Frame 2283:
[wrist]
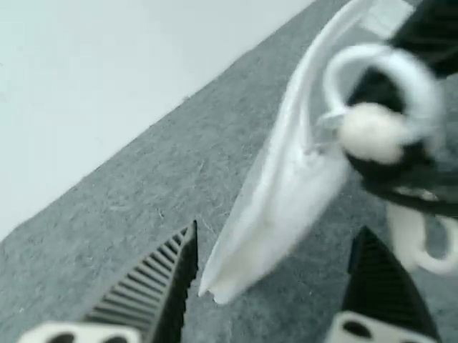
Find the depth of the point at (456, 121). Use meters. about 0.263 m
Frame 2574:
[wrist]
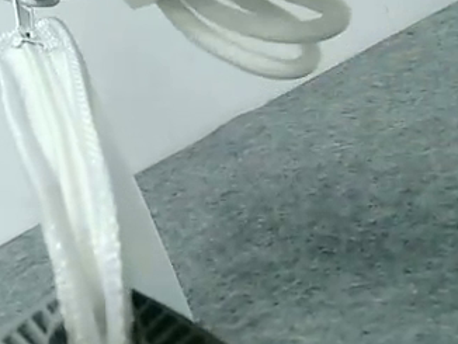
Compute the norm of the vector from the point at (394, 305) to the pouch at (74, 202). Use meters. about 0.263 m
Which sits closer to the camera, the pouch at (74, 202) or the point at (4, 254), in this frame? the pouch at (74, 202)
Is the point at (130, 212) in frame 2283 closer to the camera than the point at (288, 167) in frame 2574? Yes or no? yes
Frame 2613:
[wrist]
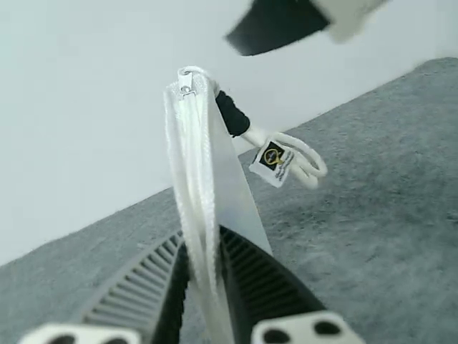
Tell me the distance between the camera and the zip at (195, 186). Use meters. about 0.128 m
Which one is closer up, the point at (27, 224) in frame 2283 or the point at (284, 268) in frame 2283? the point at (284, 268) in frame 2283
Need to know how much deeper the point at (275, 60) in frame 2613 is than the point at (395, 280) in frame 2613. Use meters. about 0.261 m
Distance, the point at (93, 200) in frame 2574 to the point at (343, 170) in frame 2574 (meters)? about 0.365 m
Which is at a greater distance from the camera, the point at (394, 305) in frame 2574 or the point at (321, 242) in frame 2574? the point at (321, 242) in frame 2574
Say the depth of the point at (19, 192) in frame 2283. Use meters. about 0.425 m
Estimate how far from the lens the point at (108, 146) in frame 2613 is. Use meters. about 0.503 m
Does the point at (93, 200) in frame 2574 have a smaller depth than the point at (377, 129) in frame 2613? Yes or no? yes
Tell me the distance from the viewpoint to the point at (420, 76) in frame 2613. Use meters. about 0.532 m
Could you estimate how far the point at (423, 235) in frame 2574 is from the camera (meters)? about 0.394 m
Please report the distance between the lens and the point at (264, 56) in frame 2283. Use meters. about 0.432 m
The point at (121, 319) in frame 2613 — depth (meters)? about 0.078 m
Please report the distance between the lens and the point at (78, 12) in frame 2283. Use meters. about 0.377 m
